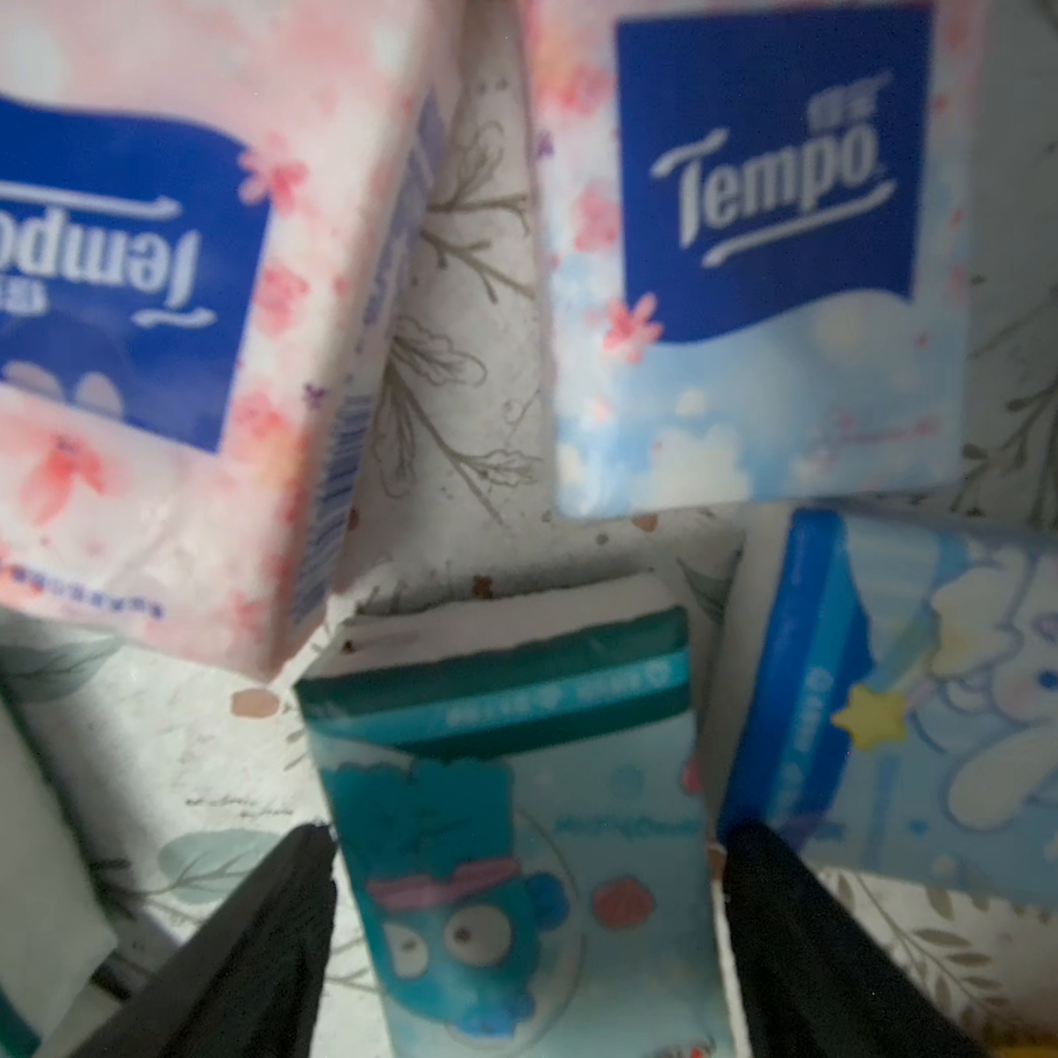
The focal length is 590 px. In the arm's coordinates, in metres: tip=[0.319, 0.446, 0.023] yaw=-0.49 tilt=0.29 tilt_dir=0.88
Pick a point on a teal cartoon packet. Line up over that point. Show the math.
Teal cartoon packet: pixel (514, 915)
Where the gripper would land: (539, 857)
Gap right in the image ~ -0.004 m
Gap up in the image ~ 0.003 m
Image right, in the arm's axes = (cos(yaw), sin(yaw)) = (cos(-0.49), sin(-0.49)) = (0.882, -0.471)
Image up, in the arm's axes = (-sin(yaw), cos(yaw)) = (0.471, 0.882)
Move = gap right * image right + gap up * image up = -0.004 * (0.882, -0.471) + 0.003 * (0.471, 0.882) = (-0.002, 0.005) m
Goal = tip + move = (0.319, 0.446) + (-0.002, 0.005) = (0.317, 0.451) m
Distance to move = sqrt((-0.002)**2 + 0.005**2) = 0.005 m
Lined up already (within 0.02 m)? 0.005 < 0.02, so yes
